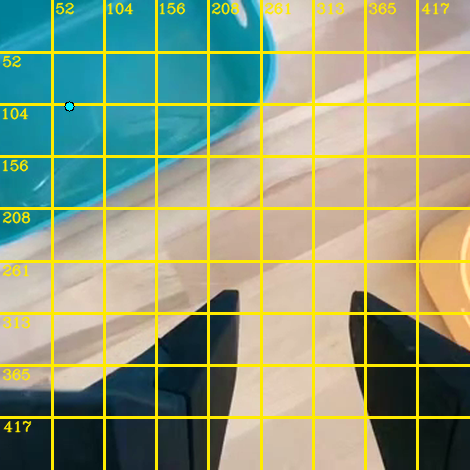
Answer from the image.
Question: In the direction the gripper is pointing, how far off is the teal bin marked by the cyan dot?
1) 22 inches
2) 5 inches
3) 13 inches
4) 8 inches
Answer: 4

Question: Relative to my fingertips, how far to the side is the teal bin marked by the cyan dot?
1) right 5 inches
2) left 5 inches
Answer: 2

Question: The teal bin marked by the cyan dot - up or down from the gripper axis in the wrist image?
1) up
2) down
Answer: 1

